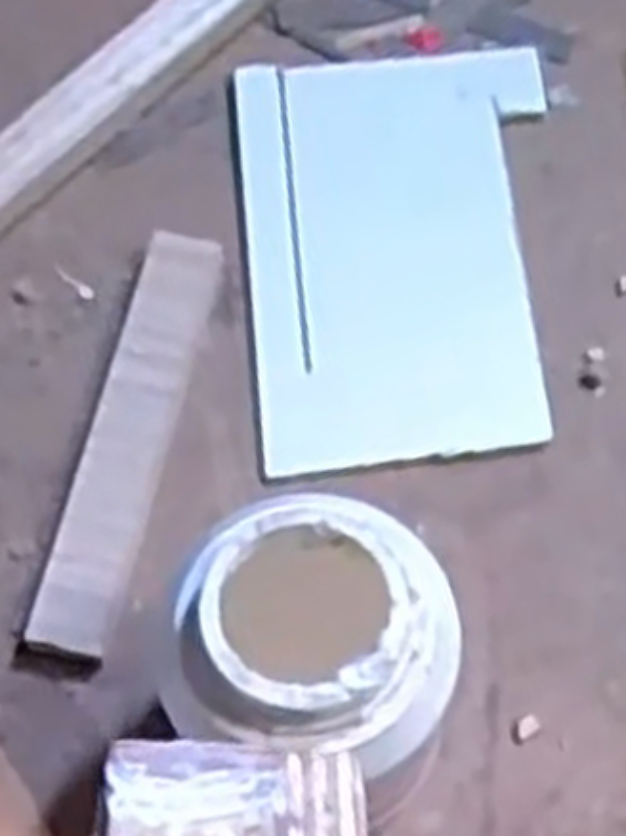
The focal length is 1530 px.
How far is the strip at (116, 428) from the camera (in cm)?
62.5
